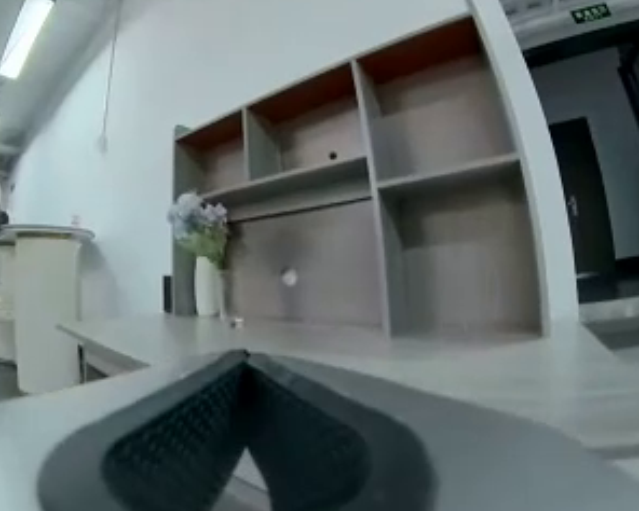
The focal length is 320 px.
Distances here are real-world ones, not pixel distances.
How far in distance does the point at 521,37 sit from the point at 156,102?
3195 millimetres

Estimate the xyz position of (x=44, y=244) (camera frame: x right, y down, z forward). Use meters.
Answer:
(-1.122, -0.004, 1.069)

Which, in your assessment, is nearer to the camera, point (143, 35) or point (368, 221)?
point (368, 221)

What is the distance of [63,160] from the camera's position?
1.947 metres

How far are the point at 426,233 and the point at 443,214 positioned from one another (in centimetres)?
5.2

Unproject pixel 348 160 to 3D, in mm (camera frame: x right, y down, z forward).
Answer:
(59, -180, 610)

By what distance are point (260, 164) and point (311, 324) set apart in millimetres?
401

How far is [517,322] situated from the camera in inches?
22.56

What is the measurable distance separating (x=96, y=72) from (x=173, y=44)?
1087mm

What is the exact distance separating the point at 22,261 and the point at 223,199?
3.265 feet

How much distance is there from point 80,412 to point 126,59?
2106 mm

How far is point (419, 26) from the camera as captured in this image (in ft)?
2.197

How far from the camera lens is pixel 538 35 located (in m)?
2.435

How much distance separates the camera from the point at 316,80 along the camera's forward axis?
26.07 inches

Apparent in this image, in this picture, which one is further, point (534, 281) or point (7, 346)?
point (7, 346)

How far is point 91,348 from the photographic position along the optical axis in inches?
23.67

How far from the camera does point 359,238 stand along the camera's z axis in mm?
747

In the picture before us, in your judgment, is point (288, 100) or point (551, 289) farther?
point (288, 100)

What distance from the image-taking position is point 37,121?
269.0cm

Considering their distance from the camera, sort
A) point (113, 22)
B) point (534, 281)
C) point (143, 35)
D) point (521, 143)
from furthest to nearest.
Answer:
1. point (113, 22)
2. point (143, 35)
3. point (534, 281)
4. point (521, 143)

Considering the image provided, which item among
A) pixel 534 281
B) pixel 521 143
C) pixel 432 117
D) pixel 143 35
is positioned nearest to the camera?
pixel 521 143

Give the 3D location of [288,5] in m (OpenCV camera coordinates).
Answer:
(-0.077, -0.803, 0.863)

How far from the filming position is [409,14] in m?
0.678
